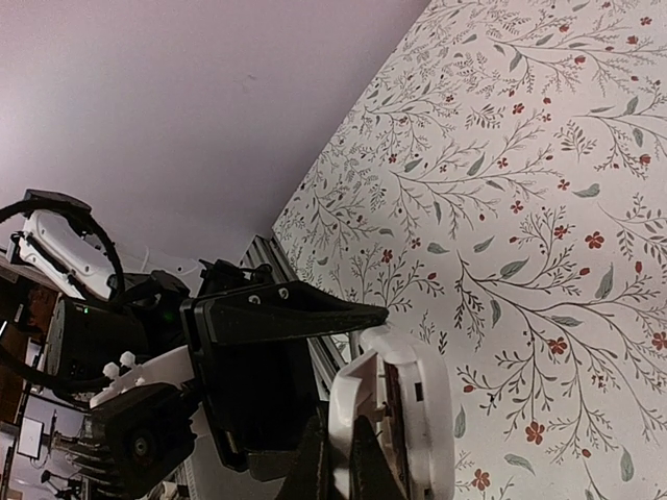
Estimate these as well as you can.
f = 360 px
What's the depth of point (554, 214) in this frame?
29.0 centimeters
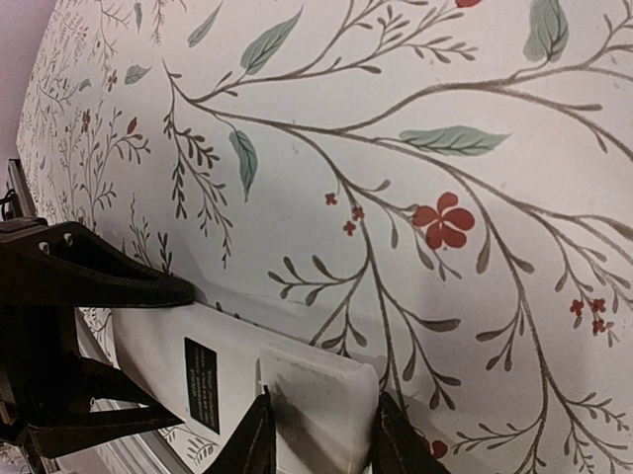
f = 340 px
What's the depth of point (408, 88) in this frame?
8.7 centimeters
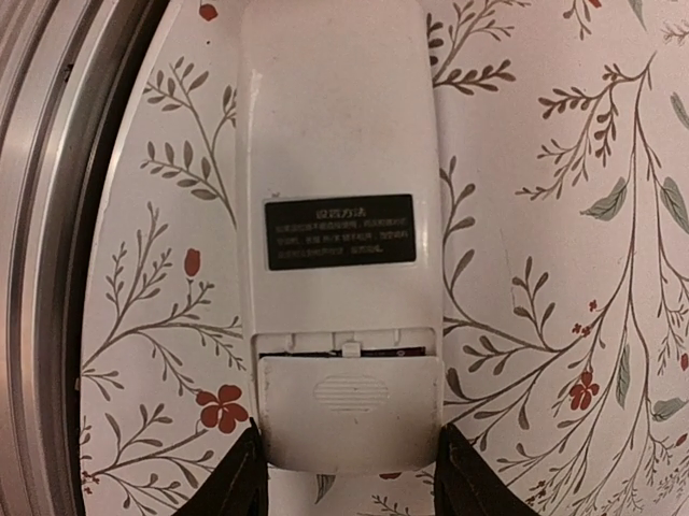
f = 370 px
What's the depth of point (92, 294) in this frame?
10.7 centimeters
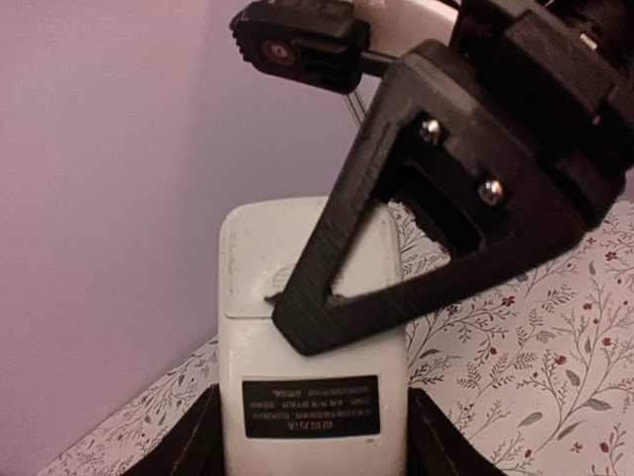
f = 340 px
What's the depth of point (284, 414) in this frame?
8.2 centimeters
